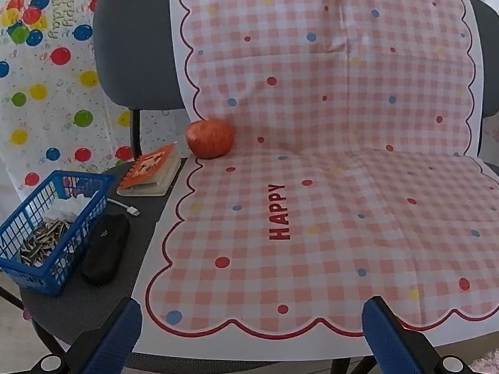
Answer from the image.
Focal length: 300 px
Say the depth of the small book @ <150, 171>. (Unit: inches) 16.6in
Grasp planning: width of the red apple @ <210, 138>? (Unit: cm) 8.3cm
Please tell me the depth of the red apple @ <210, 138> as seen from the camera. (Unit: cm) 47.7cm
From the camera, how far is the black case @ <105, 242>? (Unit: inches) 12.1in
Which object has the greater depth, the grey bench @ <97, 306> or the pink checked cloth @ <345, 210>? the pink checked cloth
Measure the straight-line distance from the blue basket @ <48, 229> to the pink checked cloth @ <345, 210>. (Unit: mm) 354mm
